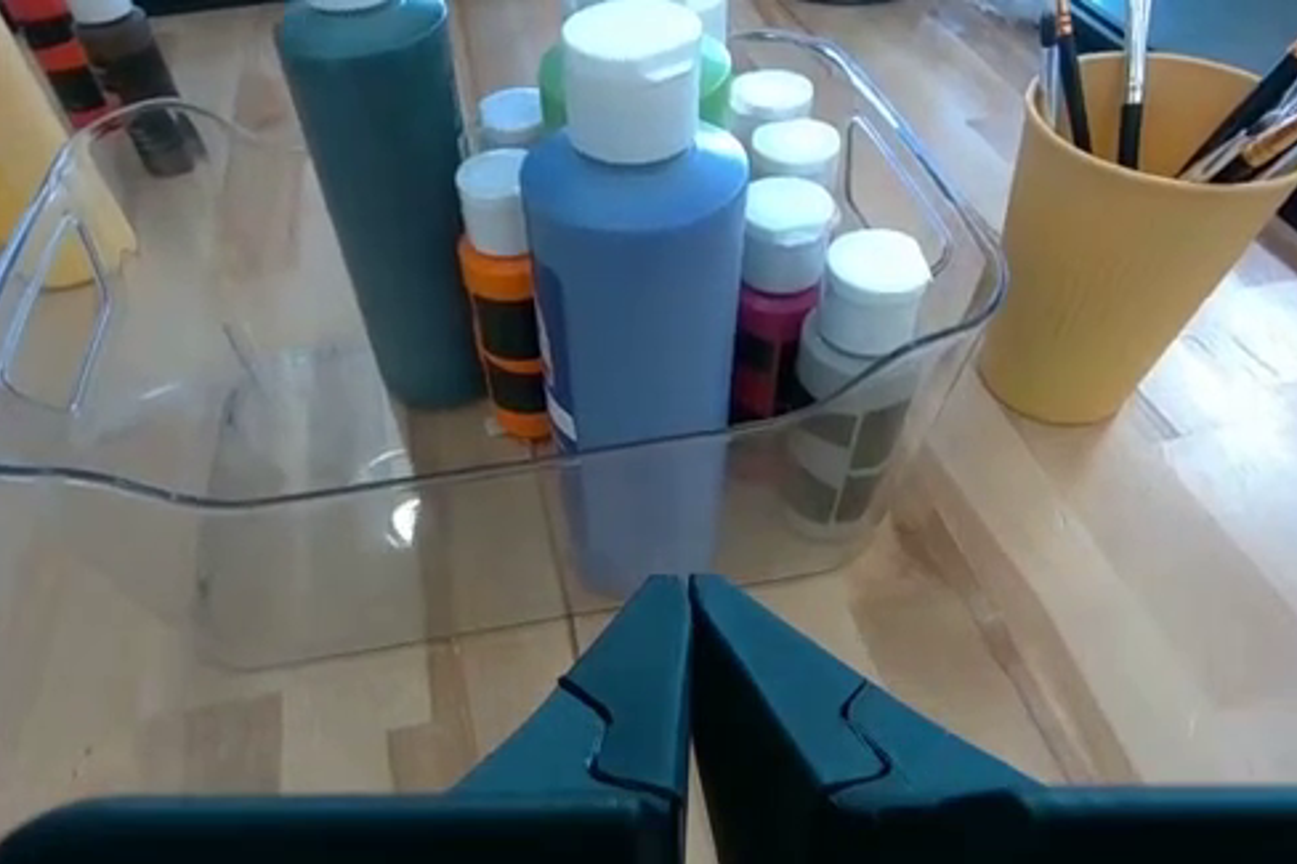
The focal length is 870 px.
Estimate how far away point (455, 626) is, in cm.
26.9
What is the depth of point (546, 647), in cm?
26.8
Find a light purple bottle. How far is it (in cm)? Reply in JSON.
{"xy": [633, 176], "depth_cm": 17.7}
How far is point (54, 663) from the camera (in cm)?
27.0
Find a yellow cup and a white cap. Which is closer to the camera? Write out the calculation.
Yellow cup: at (1122, 240), depth ≈ 25.2 cm
White cap: at (633, 41), depth ≈ 16.2 cm
Depths: 16.2 < 25.2
Closer to the camera: white cap
